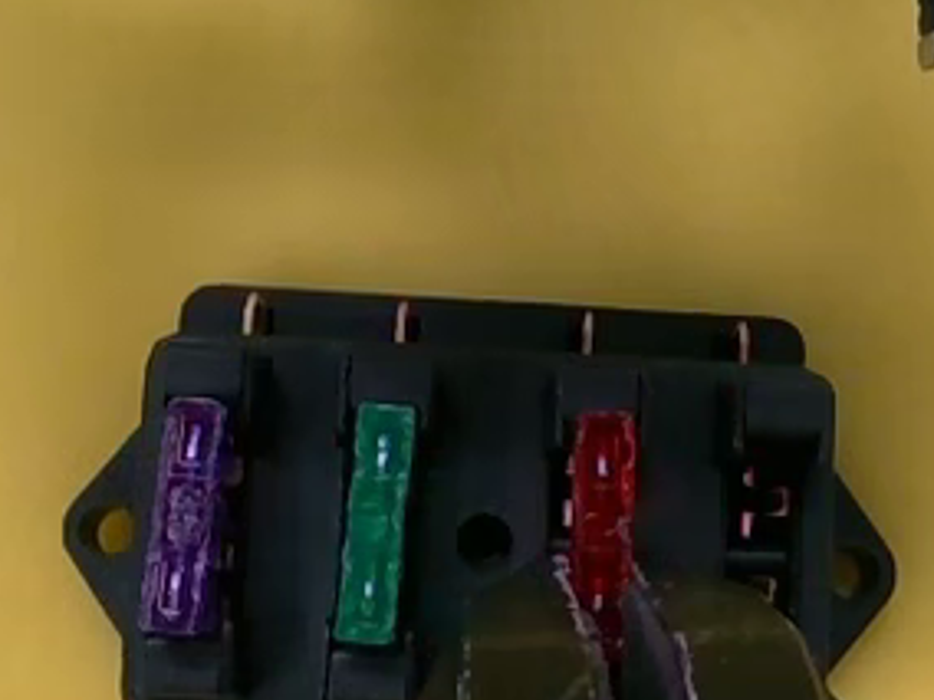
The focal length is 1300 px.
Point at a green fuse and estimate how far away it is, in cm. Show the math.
Location: (386, 432)
Edges: (363, 642), (388, 406)
Apparent size = √((388 - 363)² + (642 - 406)²) = 237 px
Physical size ≈ 2.1 cm
Depth = focal length × physical size / apparent size = 1300 × 2.1 / 237 = 11.5 cm
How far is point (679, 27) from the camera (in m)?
0.141
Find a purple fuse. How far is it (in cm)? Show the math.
Location: (189, 530)
Edges: (178, 635), (198, 399)
Apparent size = √((198 - 178)² + (635 - 399)²) = 237 px
Physical size ≈ 2.1 cm
Depth = focal length × physical size / apparent size = 1300 × 2.1 / 237 = 11.5 cm
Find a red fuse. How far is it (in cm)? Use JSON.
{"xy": [603, 448], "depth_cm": 11.5}
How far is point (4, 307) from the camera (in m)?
0.139
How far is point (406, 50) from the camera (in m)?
0.142
